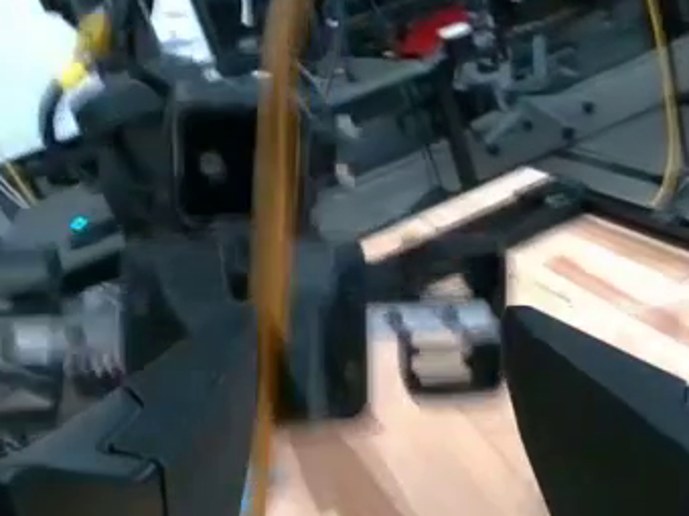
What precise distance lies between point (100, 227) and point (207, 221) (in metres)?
0.866

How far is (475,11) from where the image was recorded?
231.9 centimetres

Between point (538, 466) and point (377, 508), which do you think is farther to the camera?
point (377, 508)

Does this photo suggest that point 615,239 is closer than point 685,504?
No

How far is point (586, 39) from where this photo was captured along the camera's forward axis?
11.794 ft

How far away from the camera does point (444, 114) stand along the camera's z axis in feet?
9.360

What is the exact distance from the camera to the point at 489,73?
3.372m

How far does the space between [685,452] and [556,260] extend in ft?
1.926

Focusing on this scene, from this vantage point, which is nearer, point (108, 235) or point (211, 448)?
point (211, 448)

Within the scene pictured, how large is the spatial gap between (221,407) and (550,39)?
384.9 cm

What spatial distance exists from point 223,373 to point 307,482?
0.416m

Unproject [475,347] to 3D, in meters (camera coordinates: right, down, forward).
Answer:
(0.045, 0.030, 0.230)

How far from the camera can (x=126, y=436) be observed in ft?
0.205

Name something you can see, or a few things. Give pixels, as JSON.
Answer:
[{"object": "gold utensil", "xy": [276, 118]}]

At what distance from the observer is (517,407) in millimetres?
100

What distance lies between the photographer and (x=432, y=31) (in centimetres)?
239.0

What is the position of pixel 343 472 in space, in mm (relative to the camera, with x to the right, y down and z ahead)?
(-1, 149, 465)

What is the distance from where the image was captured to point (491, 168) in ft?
10.691
